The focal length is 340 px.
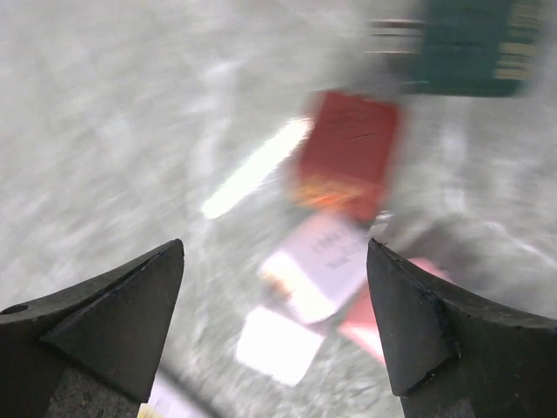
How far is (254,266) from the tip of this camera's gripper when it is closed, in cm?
18.1

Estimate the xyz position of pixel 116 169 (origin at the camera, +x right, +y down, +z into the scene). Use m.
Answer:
(-0.164, -0.037, 0.329)

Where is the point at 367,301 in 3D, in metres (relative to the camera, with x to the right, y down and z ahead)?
(0.058, 0.066, 0.239)

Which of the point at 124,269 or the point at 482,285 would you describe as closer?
the point at 124,269

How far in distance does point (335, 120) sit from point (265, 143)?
88mm

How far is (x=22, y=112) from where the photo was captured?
337 mm

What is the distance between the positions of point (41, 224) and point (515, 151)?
47.4 centimetres

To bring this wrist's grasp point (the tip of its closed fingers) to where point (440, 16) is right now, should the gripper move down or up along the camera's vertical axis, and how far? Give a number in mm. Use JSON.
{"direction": "up", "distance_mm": 109}

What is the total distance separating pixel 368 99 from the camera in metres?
0.197

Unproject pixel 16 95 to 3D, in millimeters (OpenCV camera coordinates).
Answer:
(-264, -110, 331)

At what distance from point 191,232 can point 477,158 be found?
25.1cm

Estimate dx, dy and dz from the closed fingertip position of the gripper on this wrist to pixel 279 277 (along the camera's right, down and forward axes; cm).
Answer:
(0.2, 2.8, 7.8)

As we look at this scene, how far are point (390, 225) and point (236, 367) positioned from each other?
0.820 feet

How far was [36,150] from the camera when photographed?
35.2cm

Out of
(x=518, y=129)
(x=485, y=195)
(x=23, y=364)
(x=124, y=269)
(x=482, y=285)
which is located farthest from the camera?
(x=482, y=285)

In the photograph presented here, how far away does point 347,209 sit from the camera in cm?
21.0

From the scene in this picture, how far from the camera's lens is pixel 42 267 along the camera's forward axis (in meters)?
0.429

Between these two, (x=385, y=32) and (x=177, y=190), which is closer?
(x=385, y=32)

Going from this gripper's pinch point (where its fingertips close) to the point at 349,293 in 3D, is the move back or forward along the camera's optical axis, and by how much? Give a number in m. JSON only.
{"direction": "forward", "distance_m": 0.070}

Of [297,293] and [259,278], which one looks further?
[259,278]

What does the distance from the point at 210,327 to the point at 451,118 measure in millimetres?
312

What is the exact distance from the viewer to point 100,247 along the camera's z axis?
0.380m

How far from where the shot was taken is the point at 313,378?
0.359 meters

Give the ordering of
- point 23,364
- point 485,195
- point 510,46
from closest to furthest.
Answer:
point 23,364 < point 510,46 < point 485,195

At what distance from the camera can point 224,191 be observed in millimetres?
302

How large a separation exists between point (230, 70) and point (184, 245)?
17.3 cm

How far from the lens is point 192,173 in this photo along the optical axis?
305 mm
